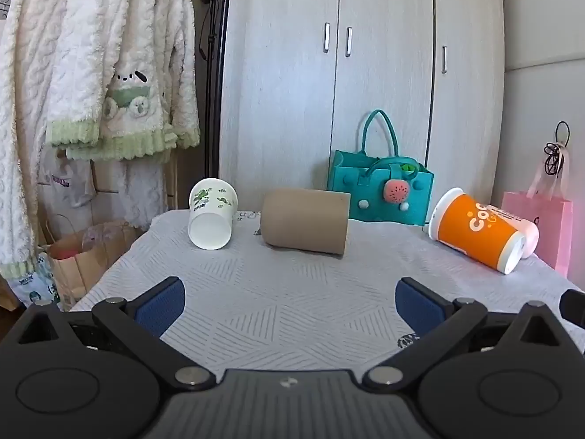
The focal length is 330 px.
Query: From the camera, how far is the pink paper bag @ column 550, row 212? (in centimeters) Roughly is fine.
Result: 74 centimeters.
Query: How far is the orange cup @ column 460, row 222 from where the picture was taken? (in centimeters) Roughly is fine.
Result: 41 centimeters.
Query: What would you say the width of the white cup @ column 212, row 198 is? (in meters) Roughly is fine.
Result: 0.05 meters.
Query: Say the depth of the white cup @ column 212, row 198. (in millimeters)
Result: 396 millimeters.
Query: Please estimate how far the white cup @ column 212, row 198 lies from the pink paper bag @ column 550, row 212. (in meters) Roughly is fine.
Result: 0.93 meters.
